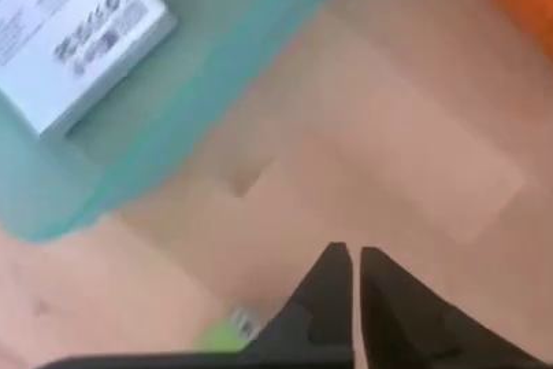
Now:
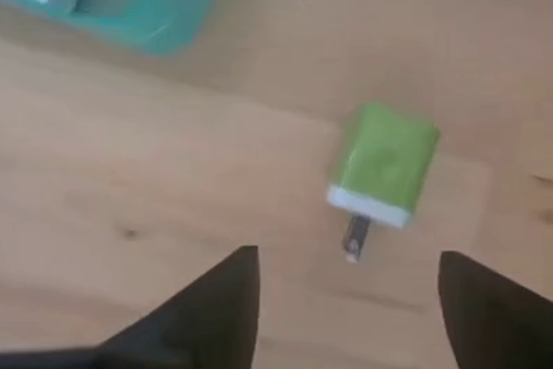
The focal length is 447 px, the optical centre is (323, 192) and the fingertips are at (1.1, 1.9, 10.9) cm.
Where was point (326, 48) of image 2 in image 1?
[241, 243]
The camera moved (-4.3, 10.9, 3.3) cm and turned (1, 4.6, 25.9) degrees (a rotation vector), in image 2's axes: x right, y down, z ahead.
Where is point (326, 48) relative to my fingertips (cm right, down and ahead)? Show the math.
In image 1: (241, 243)
Lens distortion: small
Without the rotation = (241, 243) rotated by (-1, -4.6, -25.9) degrees = (237, 291)
Parallax in y = 291 - 48 = 243 px
Pixels from centre = 291 - 192 = 99 px
Depth = (focal length * move down - pixels from centre * move ahead) / parallax = (447 * 10.9 - 99 * 3.3) / 243 = (4872.3 - 326.7) / 243 = 4545.6 / 243 = 18.7 cm
Right of the camera = (x - centre x) * depth / focal length = (326 - 323) * 18.7 / 447 = 0.1 cm
Down from the camera = (y - centre y) * depth / focal length = (48 - 192) * 18.7 / 447 = -6.0 cm
From the fingertips = (right, down, depth) - fingertips = (0.1, -6.0, 18.7) - (1.1, 1.9, 10.9) = (-1.0, -7.9, 7.8) cm
If I closed now, would that point be between the fingertips? no
